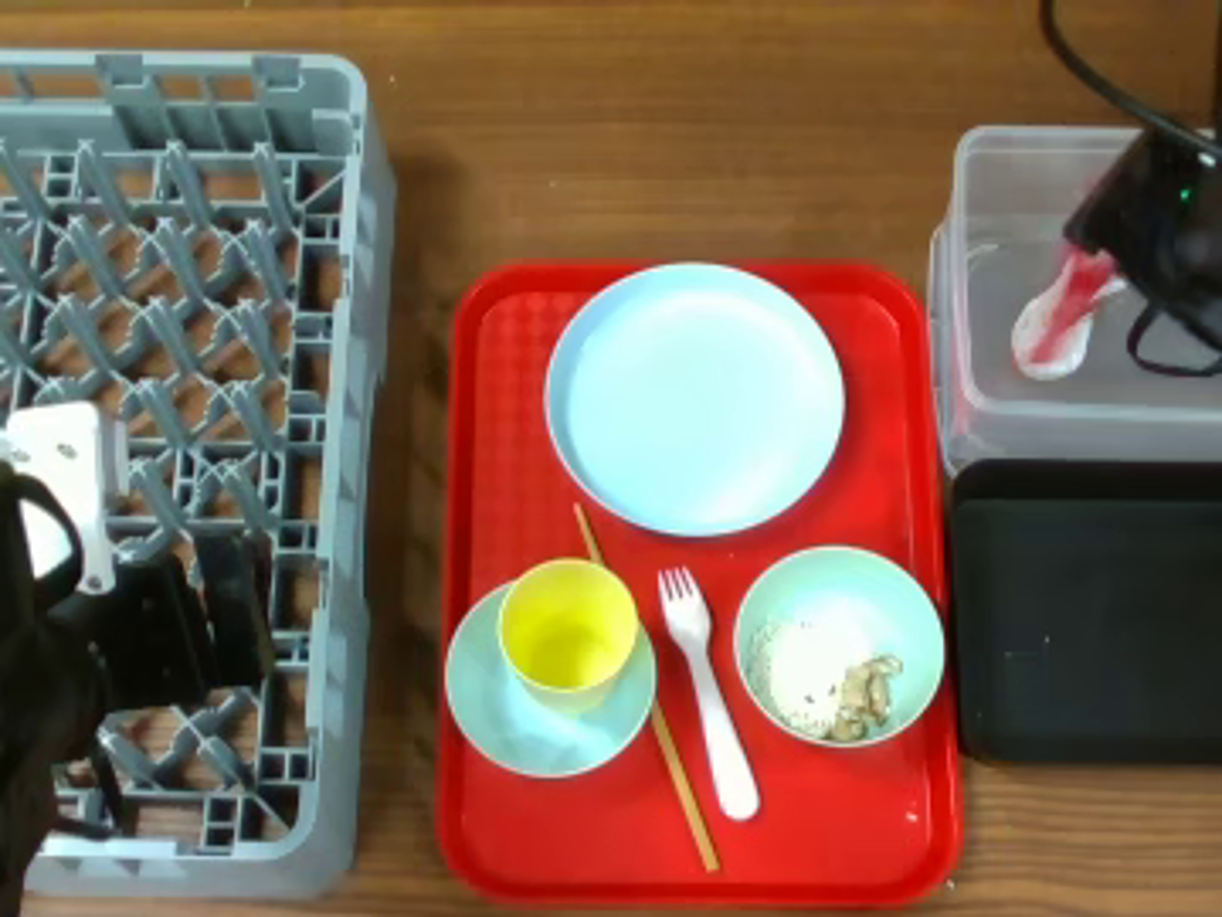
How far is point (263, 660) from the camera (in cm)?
66.6
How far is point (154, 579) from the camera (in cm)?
63.7
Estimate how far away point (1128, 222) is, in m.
0.728
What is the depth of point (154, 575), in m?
0.637
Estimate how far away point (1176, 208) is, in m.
0.690
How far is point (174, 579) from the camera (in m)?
0.636
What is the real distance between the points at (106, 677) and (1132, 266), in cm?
50.0
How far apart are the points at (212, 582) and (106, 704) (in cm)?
7.2
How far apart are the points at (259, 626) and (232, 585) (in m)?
0.021
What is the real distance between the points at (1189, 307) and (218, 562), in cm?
46.5
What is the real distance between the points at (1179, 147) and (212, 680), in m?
0.503
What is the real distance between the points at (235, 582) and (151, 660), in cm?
4.8
